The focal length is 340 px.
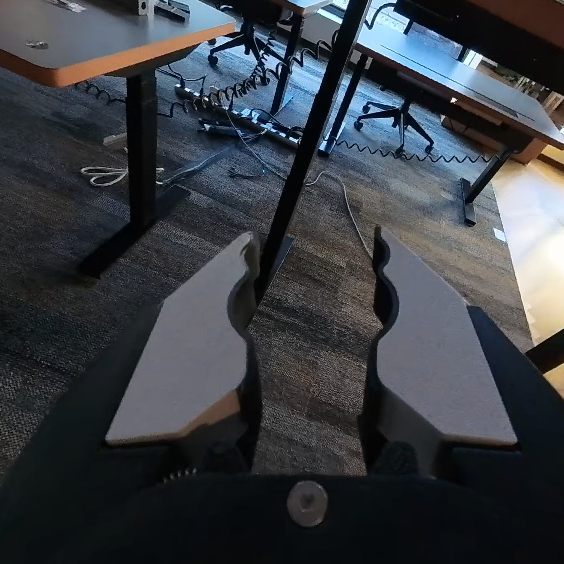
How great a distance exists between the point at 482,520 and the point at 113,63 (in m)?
0.896

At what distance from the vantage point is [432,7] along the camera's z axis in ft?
1.448

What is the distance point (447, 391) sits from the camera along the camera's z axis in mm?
68

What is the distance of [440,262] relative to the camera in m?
1.755

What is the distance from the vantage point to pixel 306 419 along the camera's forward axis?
3.519 ft

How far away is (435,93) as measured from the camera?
1.670 metres

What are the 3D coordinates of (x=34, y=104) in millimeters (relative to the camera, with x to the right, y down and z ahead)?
(-1114, -819, 1667)

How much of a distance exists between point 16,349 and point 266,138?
160.1 centimetres

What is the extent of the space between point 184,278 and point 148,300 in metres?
0.144

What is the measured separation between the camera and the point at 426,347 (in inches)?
3.06

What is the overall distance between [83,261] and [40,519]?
1288 millimetres

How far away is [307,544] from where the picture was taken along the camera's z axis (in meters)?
0.048

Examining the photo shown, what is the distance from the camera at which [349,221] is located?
1767 millimetres

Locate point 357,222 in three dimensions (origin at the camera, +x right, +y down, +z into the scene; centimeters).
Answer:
(41.3, -31.7, 176.7)

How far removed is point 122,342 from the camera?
8.7 centimetres

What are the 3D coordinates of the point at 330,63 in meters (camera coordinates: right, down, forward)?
(0.112, -0.485, 0.728)
